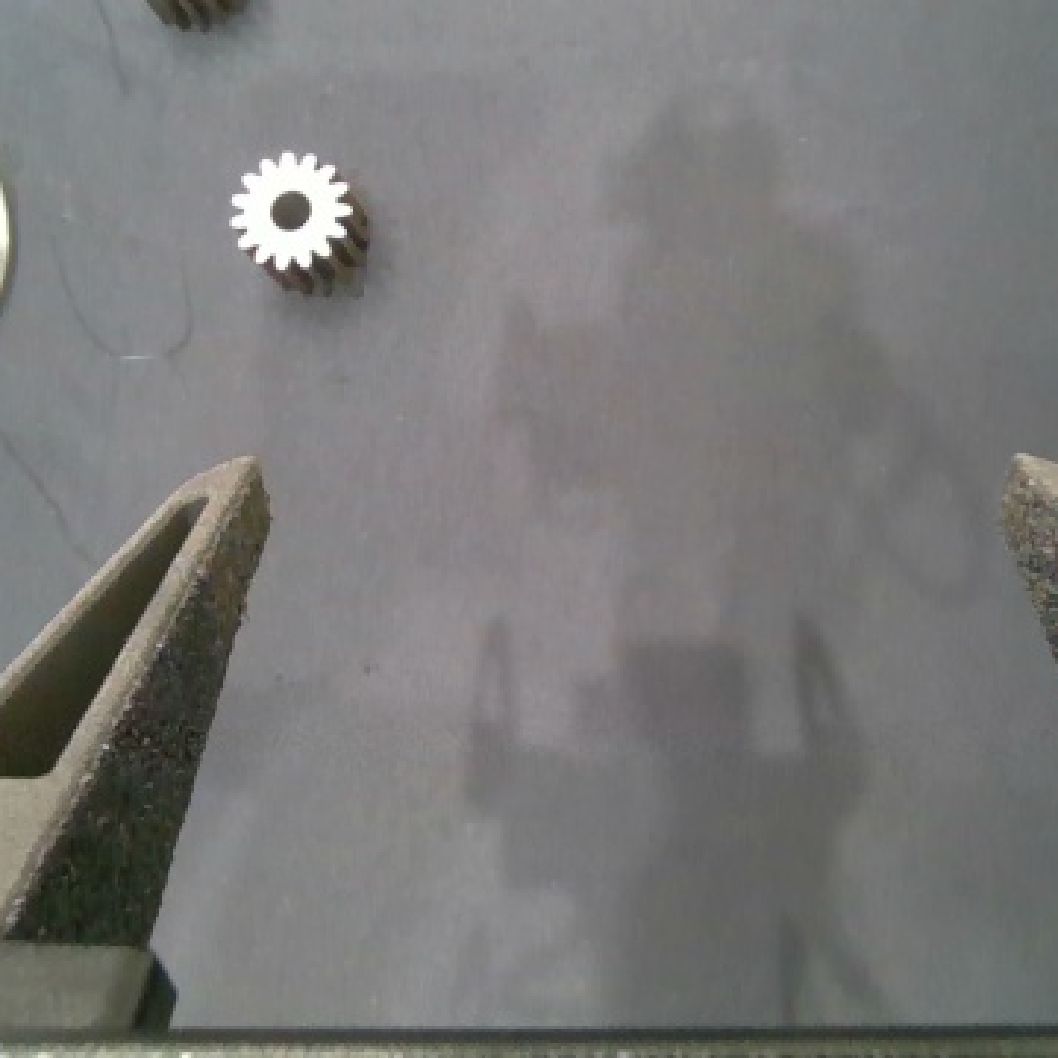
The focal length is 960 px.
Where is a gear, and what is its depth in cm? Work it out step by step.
Pixel: (301, 221)
Opposite edges: (256, 175), (353, 273)
Span in pixels = √((353 - 256)² + (273 - 175)²) = 138 px
Real span ≈ 4.5 cm
Distance from the camera = focal length · real span / span in pixels = 960 · 4.5 / 138 = 31.3 cm
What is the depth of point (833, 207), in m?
0.334
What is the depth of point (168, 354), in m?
0.352
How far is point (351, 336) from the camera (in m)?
0.346
